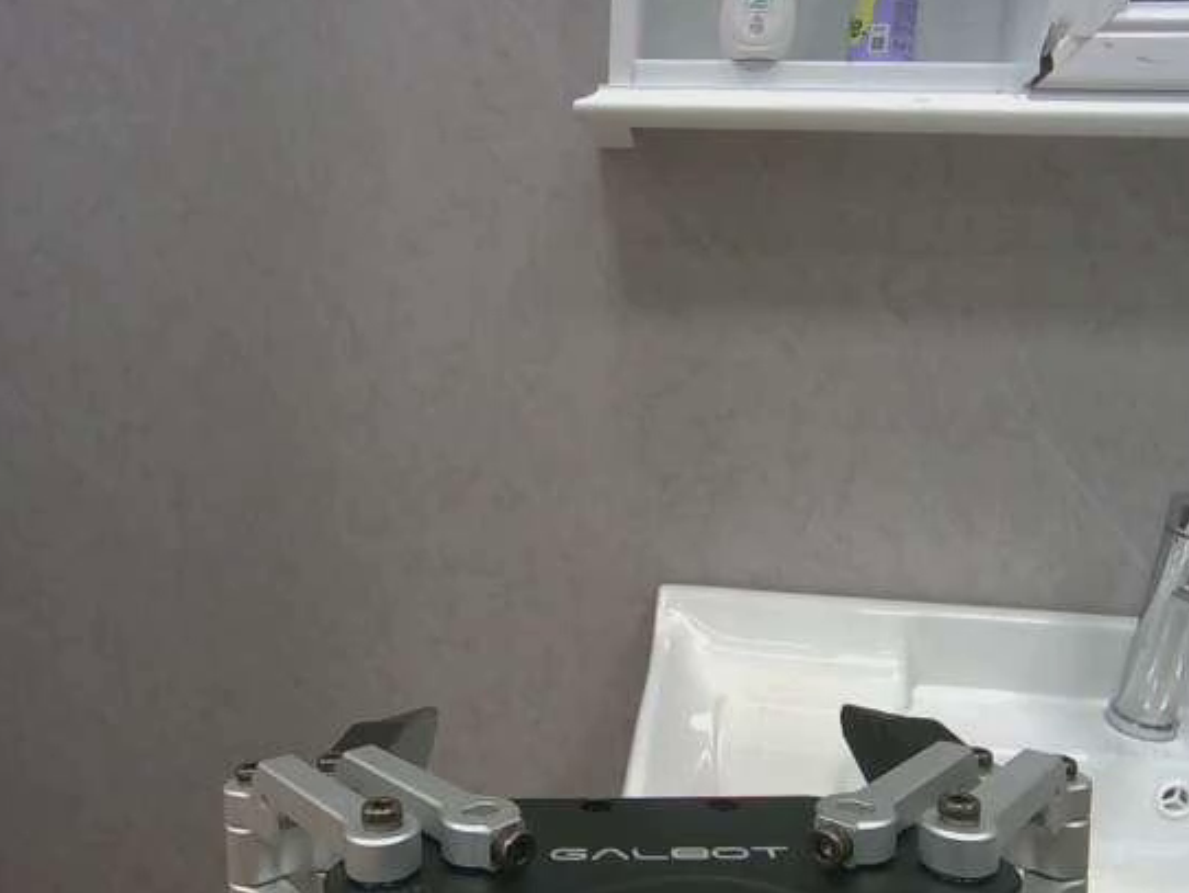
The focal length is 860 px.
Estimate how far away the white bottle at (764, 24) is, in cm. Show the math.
Real span ~ 4.9 cm
Opposite edges: (720, 24), (795, 24)
Span in the image = 795 - 720 = 75 px
Depth = focal length * real span / span in the image = 860 * 4.9 / 75 = 56.2 cm
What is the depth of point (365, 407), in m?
0.76
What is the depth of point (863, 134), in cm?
65.4
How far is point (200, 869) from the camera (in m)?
0.93
